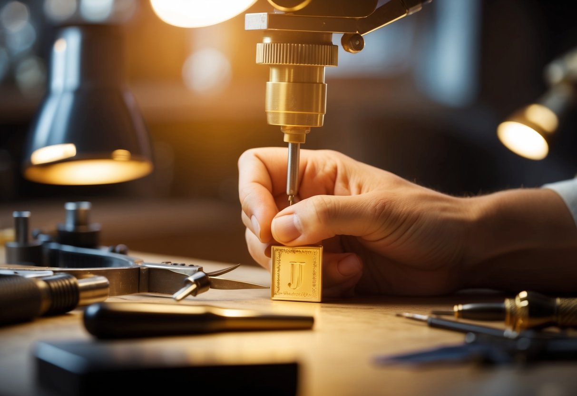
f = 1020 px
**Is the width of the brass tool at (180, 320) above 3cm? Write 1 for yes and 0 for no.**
0

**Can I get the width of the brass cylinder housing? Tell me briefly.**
It measures about 3.8cm.

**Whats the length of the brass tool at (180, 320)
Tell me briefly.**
Probably 10.5cm.

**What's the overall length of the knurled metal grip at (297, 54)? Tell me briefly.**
4.4cm end to end.

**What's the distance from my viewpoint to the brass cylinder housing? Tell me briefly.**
Estimated at 55.3cm.

